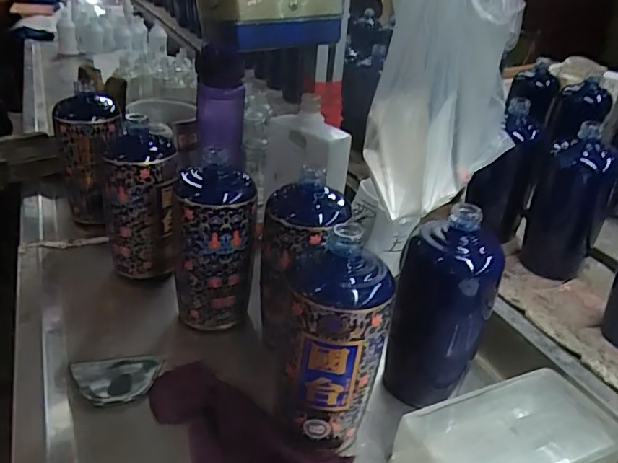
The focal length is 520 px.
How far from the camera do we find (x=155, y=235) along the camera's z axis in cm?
59.2

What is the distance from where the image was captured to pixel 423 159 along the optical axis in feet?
1.554

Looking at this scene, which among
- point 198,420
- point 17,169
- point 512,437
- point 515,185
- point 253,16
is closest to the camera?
point 512,437

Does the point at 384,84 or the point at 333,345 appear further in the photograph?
the point at 384,84

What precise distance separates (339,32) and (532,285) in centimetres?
39.1

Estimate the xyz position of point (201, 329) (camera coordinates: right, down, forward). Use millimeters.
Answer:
(-114, 104, 549)

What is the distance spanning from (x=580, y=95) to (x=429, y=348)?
615 millimetres

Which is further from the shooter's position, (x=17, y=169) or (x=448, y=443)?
(x=17, y=169)

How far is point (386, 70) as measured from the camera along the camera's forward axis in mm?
480

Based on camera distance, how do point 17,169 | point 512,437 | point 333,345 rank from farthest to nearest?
point 17,169, point 512,437, point 333,345

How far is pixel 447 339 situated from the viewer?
46.6 centimetres

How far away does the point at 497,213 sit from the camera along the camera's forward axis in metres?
0.712

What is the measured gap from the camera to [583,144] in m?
0.594

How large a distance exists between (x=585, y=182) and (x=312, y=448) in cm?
43.3

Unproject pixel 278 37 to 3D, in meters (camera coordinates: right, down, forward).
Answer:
(-0.036, -0.228, 0.606)

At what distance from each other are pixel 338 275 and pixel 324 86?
388 millimetres

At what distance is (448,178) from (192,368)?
1.107 feet

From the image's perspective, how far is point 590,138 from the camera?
59.1cm

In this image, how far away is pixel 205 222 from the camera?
1.602ft

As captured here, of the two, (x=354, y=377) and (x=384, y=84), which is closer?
(x=354, y=377)

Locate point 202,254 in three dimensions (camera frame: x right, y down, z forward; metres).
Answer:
(-0.103, 0.022, 0.502)

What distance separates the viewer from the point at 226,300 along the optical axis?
53.2 centimetres

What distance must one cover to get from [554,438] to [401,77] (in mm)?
330
